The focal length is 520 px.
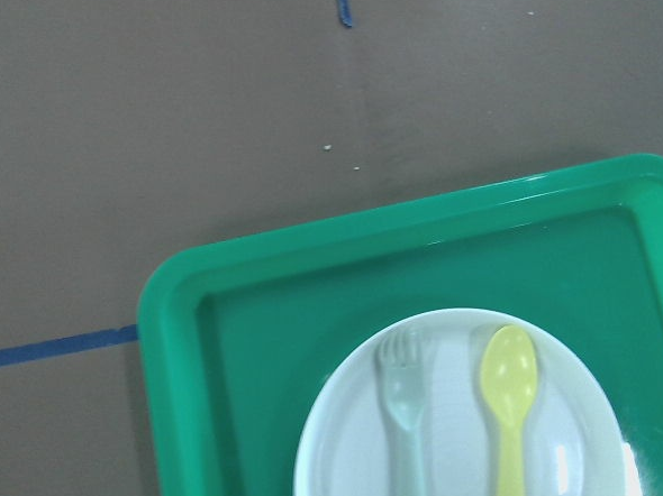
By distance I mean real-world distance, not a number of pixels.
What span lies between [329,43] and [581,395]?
9.81 inches

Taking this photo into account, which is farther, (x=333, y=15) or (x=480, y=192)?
(x=333, y=15)

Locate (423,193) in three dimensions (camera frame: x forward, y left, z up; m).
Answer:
(0.312, -0.055, 0.033)

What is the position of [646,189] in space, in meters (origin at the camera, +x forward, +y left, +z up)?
(0.285, -0.173, 0.032)

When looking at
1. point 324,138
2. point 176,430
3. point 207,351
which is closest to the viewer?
point 176,430

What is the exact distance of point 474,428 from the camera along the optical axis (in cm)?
28.1

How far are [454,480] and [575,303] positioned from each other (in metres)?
0.122

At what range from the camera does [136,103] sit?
0.311 meters

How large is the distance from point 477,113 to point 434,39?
0.179 feet

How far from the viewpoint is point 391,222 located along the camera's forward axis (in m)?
0.276

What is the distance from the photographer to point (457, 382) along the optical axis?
0.929 ft

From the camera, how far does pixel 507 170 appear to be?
0.316 m

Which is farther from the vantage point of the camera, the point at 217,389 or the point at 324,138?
the point at 324,138

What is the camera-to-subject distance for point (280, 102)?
1.032ft

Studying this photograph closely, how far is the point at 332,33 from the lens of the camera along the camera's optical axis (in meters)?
0.323

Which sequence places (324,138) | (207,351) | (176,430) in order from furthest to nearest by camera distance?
(324,138) → (207,351) → (176,430)

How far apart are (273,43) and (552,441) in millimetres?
279

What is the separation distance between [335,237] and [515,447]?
0.481 feet

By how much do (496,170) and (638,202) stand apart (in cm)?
8.0

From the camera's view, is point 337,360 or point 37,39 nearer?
point 337,360

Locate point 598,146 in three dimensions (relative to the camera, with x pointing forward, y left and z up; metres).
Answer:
(0.320, -0.165, 0.063)

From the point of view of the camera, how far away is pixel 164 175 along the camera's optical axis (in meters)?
0.305

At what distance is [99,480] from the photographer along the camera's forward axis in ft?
0.920
